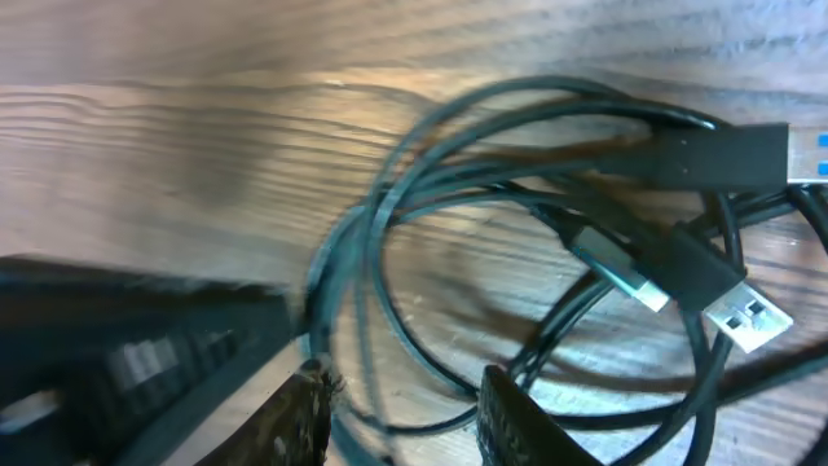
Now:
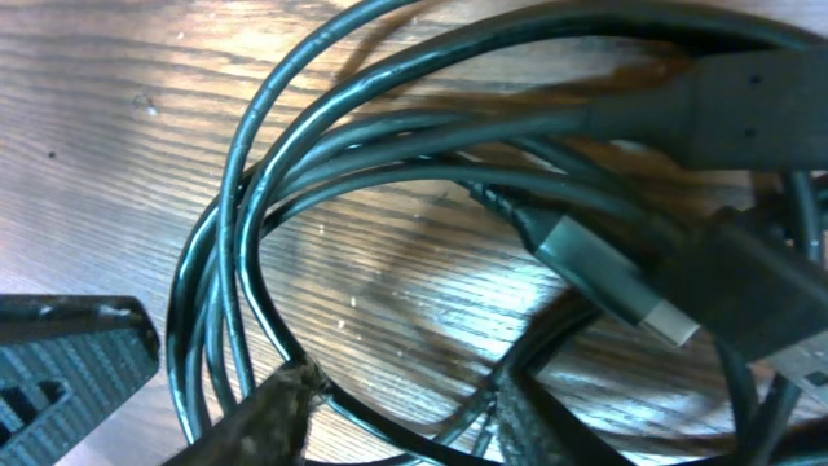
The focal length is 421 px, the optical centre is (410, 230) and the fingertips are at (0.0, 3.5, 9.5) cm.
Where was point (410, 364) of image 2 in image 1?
[468, 337]
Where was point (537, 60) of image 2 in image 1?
[552, 132]
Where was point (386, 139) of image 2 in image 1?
[469, 174]
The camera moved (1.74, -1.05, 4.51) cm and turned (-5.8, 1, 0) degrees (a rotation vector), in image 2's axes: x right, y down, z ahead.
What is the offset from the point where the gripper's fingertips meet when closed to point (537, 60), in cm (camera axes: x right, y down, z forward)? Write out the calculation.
Same point in image 1: (552, 132)
Lens distortion: small
Without the rotation = (552, 132) rotated by (5.8, -1, 0) degrees = (548, 87)
Shift in y = 87 - 60 = 27 px
Pixels from centre = 87 - 230 = -143 px
Depth = (focal length * move down - pixels from centre * move ahead) / shift = (421 * (-1.05) - (-143) * 4.51) / 27 = (-442.05 - (-644.93)) / 27 = 202.88 / 27 = 7.5 cm
Right of the camera = (x - centre x) * depth / focal length = (537 - 410) * 7.5 / 421 = 2.3 cm
Down from the camera = (y - centre y) * depth / focal length = (60 - 230) * 7.5 / 421 = -3.0 cm
Offset = (right, down, depth) - fingertips = (2.3, -3.0, 7.5) - (0.0, 3.5, 9.5) = (2.3, -6.5, -2.0) cm
Between the fingers? no
